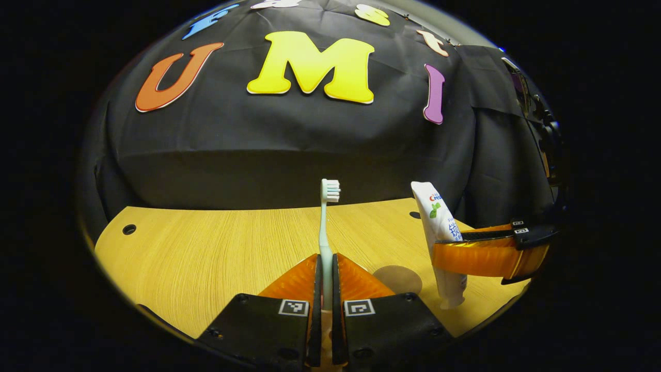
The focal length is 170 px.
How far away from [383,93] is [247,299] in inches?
23.38

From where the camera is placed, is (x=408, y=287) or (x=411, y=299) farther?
(x=408, y=287)

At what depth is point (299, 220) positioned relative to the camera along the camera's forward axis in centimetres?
43.0

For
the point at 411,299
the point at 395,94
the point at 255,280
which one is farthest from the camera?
the point at 395,94

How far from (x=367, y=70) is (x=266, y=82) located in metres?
0.304

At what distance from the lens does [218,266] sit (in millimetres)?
212

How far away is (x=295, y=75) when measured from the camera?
32.8cm

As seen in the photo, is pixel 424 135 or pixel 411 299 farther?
pixel 424 135

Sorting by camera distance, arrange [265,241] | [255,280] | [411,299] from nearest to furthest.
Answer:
[411,299] < [255,280] < [265,241]

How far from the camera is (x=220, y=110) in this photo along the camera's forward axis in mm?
297

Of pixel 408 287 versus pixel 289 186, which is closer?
pixel 408 287

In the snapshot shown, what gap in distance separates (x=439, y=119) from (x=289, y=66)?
59.3 centimetres

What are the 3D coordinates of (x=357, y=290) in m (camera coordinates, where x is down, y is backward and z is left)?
(0.075, -0.088, -0.018)

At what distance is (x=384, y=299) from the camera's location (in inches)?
2.68

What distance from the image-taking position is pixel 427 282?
22.3 centimetres

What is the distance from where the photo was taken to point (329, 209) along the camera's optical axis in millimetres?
513

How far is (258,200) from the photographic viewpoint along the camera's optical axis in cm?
43.8

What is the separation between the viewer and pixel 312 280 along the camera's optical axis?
0.333ft

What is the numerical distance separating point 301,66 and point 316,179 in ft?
1.233

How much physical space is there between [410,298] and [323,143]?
1.415ft

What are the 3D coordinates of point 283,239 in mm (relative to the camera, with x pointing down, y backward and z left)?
(126, -337, 100)

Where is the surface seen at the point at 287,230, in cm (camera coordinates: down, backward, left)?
(11.2, -37.5, 9.9)

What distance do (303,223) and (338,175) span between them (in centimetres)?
19.3
